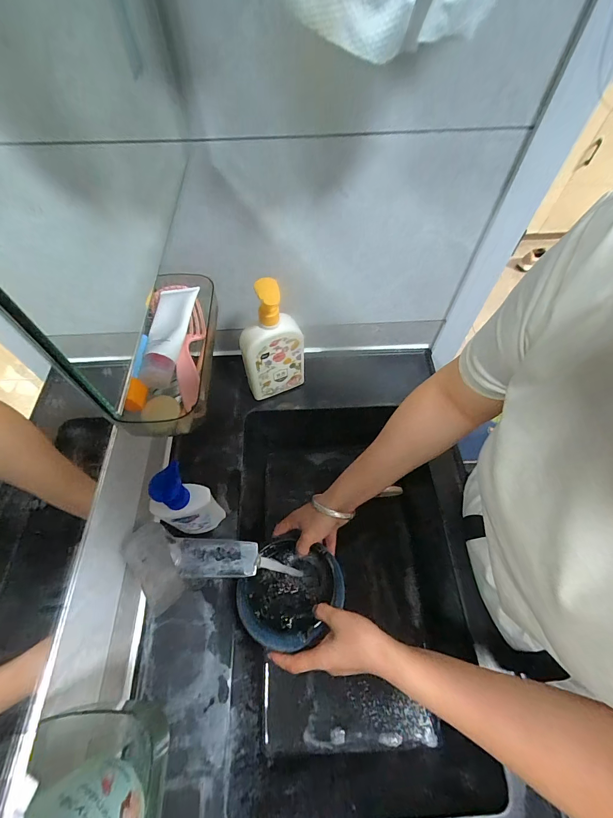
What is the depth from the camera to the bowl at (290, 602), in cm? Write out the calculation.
Edge pixels: (292, 536), (292, 654)
Actual span parallel to the image plane ≈ 15.7 cm
Span in the image = 654 − 536 = 118 px
Focal length ≈ 340 px
Distance = focal length × actual span ÷ span in the image = 340 × 15.7 ÷ 118 = 45.2 cm
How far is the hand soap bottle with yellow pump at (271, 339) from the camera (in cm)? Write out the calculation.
Edge pixels: (256, 280), (283, 393)
Actual span parallel to the image plane ≈ 18.6 cm
Span in the image = √((283 − 256)² + (393 − 280)²) = 116 px
Distance = focal length × actual span ÷ span in the image = 340 × 18.6 ÷ 116 = 54.5 cm
